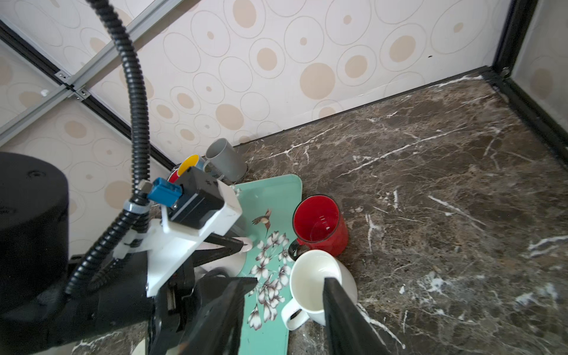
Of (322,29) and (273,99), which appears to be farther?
(273,99)

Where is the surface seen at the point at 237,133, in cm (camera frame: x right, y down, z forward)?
(-17.8, -15.7, 78.3)

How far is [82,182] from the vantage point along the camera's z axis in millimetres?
679

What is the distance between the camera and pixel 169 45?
567 mm

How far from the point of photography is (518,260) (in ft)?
0.893

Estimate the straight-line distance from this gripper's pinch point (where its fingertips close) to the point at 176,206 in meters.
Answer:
0.090

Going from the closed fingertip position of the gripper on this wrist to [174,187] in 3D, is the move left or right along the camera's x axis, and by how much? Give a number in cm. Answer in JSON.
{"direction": "left", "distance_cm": 7.6}

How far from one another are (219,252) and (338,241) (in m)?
0.199

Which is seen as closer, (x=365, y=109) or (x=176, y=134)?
(x=365, y=109)

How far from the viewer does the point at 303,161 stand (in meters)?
0.569

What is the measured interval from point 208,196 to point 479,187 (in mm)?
439

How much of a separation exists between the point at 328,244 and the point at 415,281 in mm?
141

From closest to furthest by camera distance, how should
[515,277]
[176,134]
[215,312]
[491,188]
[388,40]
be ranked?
[215,312]
[515,277]
[491,188]
[388,40]
[176,134]

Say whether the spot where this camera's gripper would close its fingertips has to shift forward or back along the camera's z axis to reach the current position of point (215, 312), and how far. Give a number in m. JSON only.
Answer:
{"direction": "back", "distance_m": 0.024}

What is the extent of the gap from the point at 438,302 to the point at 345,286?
0.137 meters

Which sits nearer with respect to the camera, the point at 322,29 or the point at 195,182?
the point at 195,182

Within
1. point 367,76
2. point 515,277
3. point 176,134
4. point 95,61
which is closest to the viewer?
point 515,277

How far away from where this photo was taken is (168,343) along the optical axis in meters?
0.158

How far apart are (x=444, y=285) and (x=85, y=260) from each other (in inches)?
16.10

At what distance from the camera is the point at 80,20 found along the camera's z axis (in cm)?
54.4

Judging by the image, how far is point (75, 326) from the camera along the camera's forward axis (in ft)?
0.434

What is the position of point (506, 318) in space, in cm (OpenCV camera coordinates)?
(28.1, 16.6, 24.8)

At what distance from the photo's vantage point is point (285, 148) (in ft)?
2.084

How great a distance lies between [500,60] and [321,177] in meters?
0.489

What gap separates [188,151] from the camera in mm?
895

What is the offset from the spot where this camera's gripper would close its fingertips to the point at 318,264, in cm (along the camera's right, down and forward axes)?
(5.5, 7.8, 21.4)

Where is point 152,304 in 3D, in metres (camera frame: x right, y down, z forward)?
(-0.106, 0.098, 0.162)
